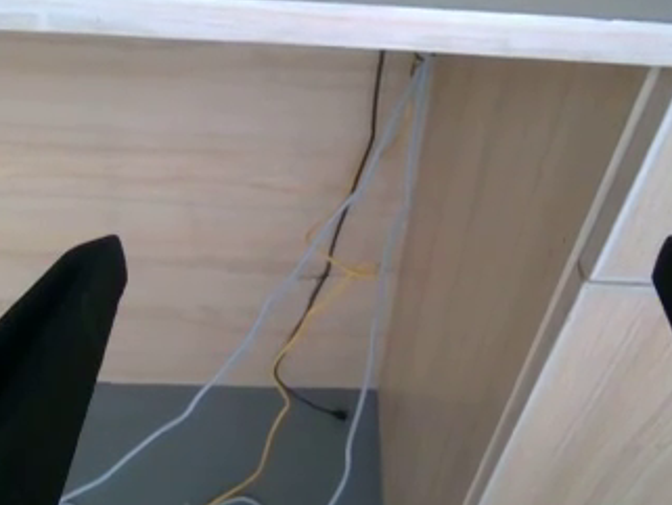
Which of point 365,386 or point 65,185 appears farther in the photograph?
point 365,386

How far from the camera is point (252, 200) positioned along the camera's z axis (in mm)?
989

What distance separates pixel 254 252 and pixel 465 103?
0.492 meters

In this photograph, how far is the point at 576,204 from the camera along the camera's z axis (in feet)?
1.303

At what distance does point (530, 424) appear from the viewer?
48.6 cm

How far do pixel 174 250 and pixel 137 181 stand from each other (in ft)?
0.439

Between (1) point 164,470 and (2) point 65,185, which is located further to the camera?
(1) point 164,470

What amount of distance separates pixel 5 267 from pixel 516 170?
881 millimetres

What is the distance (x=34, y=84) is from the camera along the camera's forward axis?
872 mm

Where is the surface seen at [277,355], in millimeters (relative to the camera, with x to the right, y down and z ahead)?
(-106, 186, 1220)

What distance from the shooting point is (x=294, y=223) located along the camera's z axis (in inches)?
39.93

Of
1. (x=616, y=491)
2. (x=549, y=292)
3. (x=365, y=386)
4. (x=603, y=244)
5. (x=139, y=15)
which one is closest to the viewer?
(x=139, y=15)

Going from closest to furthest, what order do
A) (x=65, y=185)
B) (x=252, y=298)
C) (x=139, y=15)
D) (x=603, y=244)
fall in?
(x=139, y=15), (x=603, y=244), (x=65, y=185), (x=252, y=298)

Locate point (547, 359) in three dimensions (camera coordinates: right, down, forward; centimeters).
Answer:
(13.6, 7.0, 44.0)

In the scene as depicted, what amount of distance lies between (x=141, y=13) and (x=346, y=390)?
3.482ft

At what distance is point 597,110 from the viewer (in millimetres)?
372

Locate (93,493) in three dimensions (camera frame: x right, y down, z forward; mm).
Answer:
(-410, 407, 1139)

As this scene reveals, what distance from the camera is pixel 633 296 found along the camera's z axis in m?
0.405

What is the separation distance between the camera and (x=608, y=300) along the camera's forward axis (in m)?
0.405

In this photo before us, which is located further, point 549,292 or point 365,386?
point 365,386

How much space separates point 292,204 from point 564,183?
606 mm

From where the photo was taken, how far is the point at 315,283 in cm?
109.4

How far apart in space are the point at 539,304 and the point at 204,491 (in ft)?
2.848
